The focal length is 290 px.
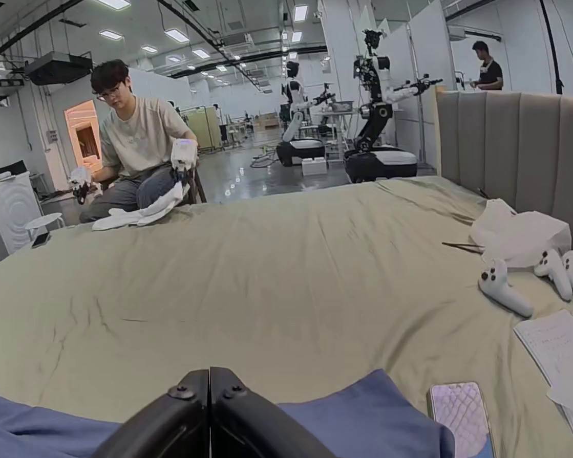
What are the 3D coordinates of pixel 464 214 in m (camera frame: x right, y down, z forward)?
(0.521, -0.046, 0.763)

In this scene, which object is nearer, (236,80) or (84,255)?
(84,255)

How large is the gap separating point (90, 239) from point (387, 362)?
109.0cm

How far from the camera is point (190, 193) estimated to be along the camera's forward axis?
1.523 m

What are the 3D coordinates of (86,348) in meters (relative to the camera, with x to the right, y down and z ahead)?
(-0.342, 0.213, 0.395)

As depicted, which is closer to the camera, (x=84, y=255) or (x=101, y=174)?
(x=84, y=255)

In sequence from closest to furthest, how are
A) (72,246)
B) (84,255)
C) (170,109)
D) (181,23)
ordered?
(84,255), (72,246), (170,109), (181,23)

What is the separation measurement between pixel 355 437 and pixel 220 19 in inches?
349.97

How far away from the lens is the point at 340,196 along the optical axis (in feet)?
3.486

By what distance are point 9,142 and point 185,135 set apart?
297.33 inches

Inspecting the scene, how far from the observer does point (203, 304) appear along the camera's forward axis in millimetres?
518

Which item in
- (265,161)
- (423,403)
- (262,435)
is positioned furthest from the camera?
(265,161)

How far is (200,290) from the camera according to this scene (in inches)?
22.10

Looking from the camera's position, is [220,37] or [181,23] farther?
[220,37]

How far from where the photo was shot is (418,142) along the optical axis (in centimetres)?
351.1

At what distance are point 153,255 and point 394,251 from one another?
621 millimetres

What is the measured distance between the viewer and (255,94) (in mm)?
7024

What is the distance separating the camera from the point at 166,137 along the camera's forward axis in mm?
1446

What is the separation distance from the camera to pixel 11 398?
10.16 inches

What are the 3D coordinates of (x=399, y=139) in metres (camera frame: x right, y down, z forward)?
(1.726, -1.311, 4.093)

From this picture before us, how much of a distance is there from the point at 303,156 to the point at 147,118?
9.547ft

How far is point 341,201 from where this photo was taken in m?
1.010

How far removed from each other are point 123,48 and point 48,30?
2.147 metres
